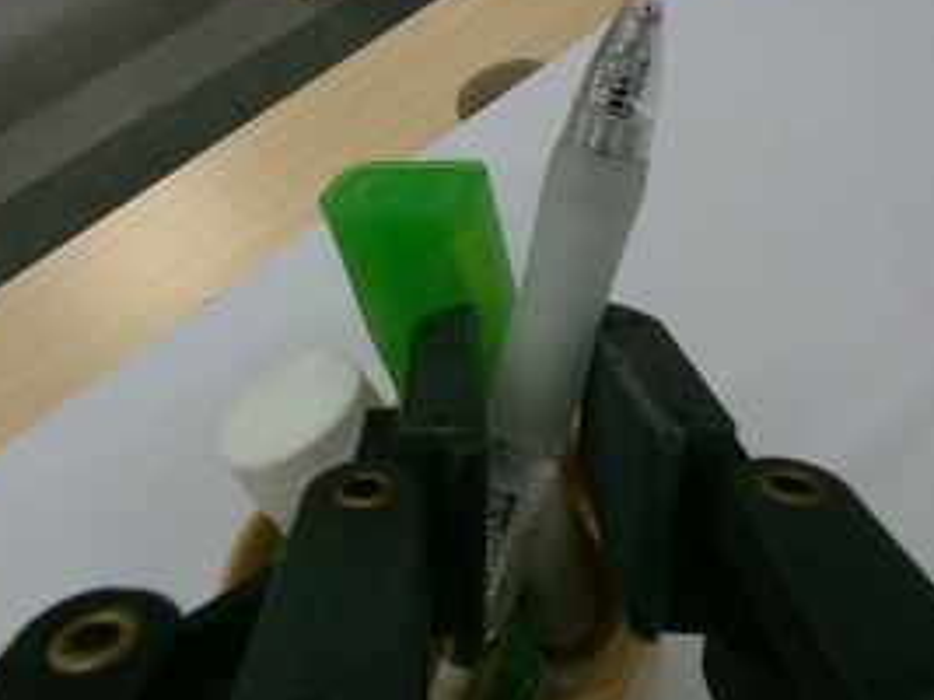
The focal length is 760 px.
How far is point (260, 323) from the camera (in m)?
0.263
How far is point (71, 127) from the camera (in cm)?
150.6
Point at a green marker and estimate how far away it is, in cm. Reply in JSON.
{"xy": [418, 246], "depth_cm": 9.3}
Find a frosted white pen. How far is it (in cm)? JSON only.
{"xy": [592, 194], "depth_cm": 8.4}
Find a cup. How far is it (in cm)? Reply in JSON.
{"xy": [620, 666], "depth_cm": 10.2}
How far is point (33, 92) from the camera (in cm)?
159.7
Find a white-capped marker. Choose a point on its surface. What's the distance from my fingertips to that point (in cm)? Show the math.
Where the fingertips would meet: at (532, 365), depth ~ 11.4 cm
White-capped marker: at (299, 421), depth ~ 12.1 cm
Ahead = object depth - fingertip depth = 12.1 - 11.4 = 0.7 cm
Right of the fingertips ~ -3.7 cm
Down from the fingertips ~ 0.9 cm
Distance = sqrt(ahead**2 + right**2 + down**2) = sqrt(0.7**2 + (-3.7)**2 + 0.9**2) = 3.9 cm
